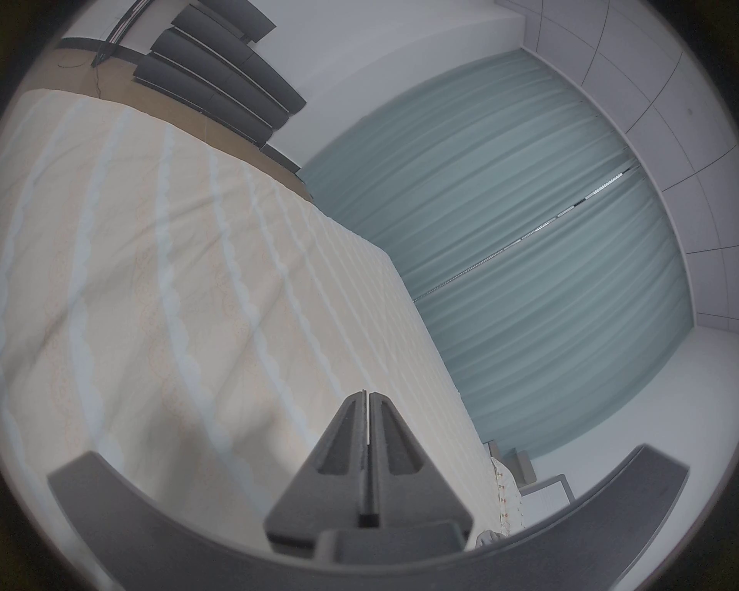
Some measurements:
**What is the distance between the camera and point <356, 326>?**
37.3cm

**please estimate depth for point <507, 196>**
111.9cm

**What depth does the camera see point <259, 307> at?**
20.0cm

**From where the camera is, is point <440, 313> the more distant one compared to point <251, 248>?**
yes

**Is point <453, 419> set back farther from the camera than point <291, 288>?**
yes

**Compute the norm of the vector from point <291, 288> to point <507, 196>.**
152.9cm

